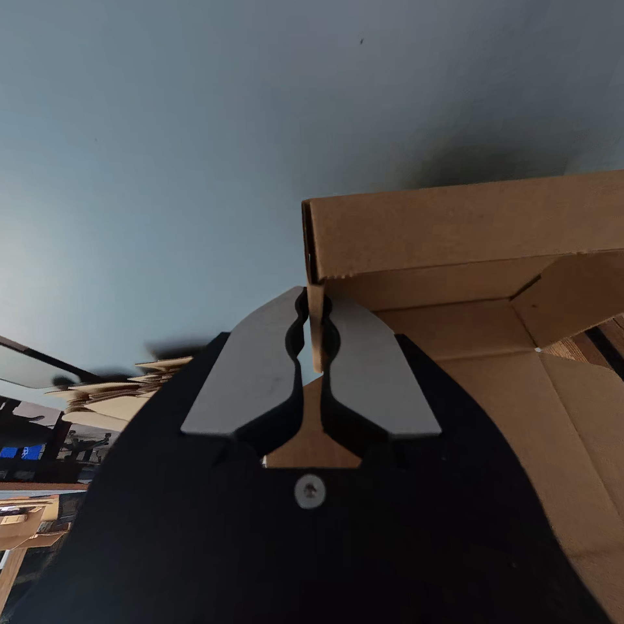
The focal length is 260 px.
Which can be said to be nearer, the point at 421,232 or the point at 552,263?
the point at 421,232

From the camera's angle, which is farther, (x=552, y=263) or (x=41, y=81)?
(x=552, y=263)

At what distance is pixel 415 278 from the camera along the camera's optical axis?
0.157 metres

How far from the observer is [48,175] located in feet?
0.442

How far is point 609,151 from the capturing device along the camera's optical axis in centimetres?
13.9

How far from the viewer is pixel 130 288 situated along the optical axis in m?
0.208

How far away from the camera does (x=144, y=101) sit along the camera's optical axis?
0.112m

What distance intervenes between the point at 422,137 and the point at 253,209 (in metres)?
0.097

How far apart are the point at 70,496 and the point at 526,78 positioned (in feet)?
16.349

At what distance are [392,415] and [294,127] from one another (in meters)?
0.130

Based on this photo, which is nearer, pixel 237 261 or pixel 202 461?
pixel 202 461

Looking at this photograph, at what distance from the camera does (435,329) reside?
0.183 m

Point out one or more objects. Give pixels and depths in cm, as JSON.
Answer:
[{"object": "brown cardboard box", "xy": [473, 236], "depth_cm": 8.7}]

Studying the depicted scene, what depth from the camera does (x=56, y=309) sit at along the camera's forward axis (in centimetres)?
22.4

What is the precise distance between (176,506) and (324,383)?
0.042 meters

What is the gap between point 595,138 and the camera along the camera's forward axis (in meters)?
0.134

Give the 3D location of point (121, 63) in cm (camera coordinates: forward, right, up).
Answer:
(10.2, -7.5, 9.7)

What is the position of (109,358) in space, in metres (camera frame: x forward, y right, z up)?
(0.305, -0.237, -0.055)
